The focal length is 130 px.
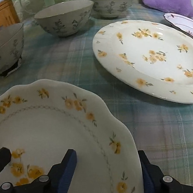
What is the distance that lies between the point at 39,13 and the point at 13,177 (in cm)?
31.0

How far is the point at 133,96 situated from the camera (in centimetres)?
16.2

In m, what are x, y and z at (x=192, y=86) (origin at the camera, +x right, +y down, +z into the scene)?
(0.112, -0.016, 0.128)

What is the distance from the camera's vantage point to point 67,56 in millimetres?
222

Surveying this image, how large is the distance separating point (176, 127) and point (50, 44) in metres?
0.272

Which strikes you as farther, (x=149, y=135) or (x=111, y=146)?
(x=149, y=135)

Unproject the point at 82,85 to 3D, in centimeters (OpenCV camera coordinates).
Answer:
(-1.9, -1.5, 17.9)

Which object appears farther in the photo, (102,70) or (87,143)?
(102,70)

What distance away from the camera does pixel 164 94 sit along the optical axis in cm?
12.3

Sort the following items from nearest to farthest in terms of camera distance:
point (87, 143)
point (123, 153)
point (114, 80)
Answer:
1. point (123, 153)
2. point (87, 143)
3. point (114, 80)

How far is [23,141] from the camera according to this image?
131 mm

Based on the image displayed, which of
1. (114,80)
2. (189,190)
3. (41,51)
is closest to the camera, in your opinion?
(189,190)

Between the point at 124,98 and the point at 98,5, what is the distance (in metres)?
0.253

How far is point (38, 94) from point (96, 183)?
0.112 m

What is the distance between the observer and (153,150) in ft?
0.397

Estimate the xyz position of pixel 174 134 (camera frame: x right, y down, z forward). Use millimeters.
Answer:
(89, 40, 128)

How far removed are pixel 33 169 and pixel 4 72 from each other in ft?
0.613

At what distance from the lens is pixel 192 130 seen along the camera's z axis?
5.04 inches

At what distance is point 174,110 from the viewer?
0.479 feet

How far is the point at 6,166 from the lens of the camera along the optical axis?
0.376ft

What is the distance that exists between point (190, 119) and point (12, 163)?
0.730ft

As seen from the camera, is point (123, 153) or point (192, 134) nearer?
point (123, 153)

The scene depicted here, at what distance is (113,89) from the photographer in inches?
6.77
